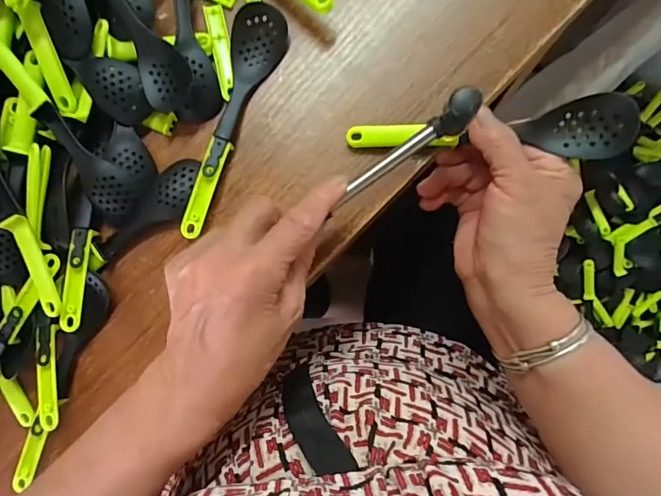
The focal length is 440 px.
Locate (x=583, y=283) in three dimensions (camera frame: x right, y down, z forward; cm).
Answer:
(45.6, 6.7, 83.4)

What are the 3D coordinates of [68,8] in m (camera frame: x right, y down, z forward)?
(-0.182, -0.166, 0.297)

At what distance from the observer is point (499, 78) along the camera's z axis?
0.320 m

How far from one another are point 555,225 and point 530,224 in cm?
1.9

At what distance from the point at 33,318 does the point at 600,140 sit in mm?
416

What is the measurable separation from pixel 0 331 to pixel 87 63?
0.690 ft

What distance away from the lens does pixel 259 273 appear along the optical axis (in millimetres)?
225

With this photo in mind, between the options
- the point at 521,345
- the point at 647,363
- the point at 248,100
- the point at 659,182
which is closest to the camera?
the point at 521,345

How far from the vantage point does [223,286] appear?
0.749 ft

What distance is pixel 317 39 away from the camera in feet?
1.105

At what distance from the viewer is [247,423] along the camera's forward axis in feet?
1.012

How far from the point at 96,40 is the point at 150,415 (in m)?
0.268

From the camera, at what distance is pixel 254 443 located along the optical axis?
0.280 metres

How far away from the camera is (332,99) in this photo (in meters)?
0.332

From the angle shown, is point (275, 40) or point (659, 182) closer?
point (275, 40)

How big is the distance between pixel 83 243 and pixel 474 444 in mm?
309

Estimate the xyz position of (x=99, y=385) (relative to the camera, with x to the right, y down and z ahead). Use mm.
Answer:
(-180, 107, 321)

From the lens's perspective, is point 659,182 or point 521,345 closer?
point 521,345

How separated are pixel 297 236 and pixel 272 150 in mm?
111

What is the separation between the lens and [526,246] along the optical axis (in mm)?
286

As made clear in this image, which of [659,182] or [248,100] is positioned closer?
[248,100]

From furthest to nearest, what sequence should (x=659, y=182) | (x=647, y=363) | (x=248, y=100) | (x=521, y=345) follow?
(x=647, y=363) → (x=659, y=182) → (x=248, y=100) → (x=521, y=345)

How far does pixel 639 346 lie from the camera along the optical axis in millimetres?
913
